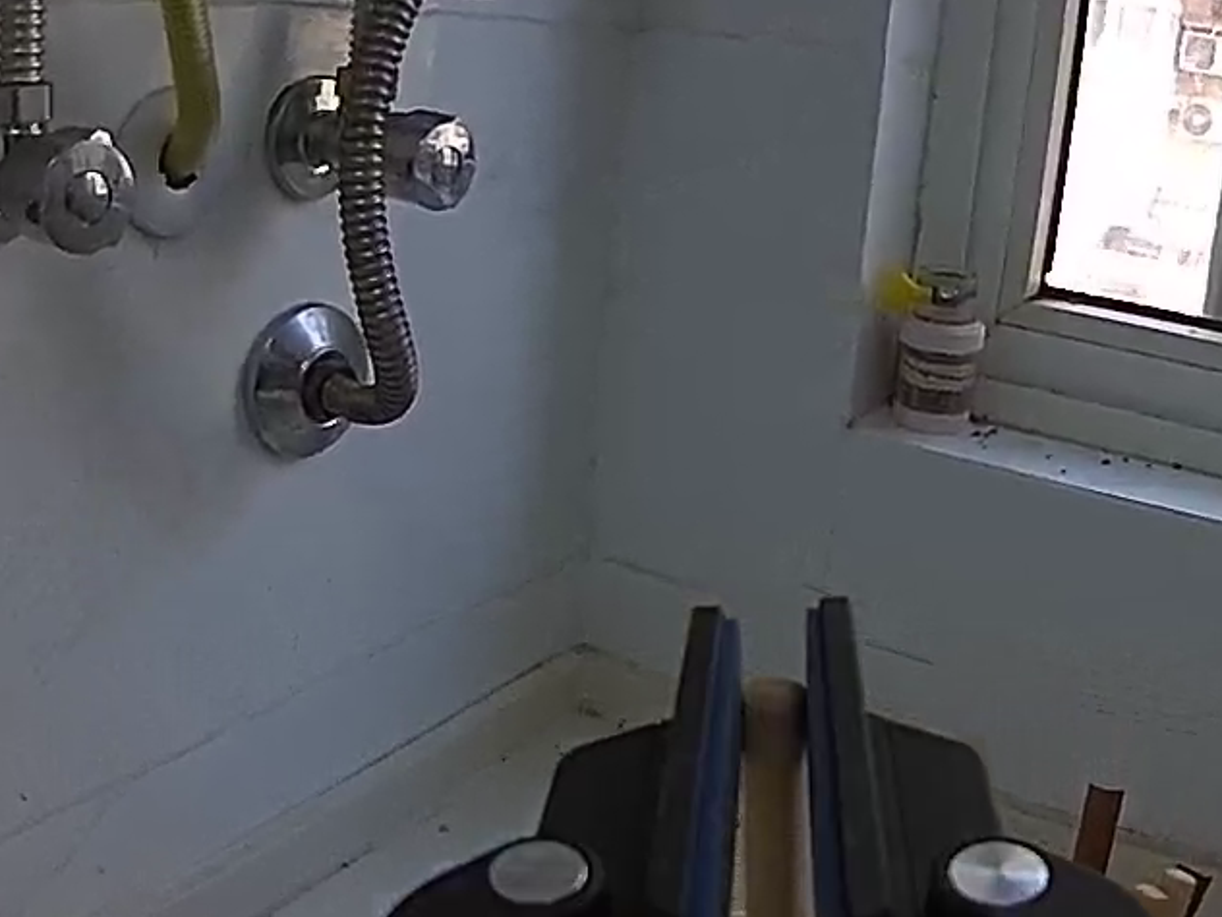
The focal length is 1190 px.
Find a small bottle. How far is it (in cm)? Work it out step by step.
Position in the image: (936, 333)
Opposite edges: (933, 431), (949, 271)
Size in pixels = √((949 - 933)² + (431 - 271)²) = 161 px
True size ≈ 8.5 cm
Distance = focal length × true size / size in pixels = 1190 × 8.5 / 161 = 62.8 cm
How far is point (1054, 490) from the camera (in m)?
0.56
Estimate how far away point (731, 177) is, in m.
0.60
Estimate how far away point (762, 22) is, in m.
0.58
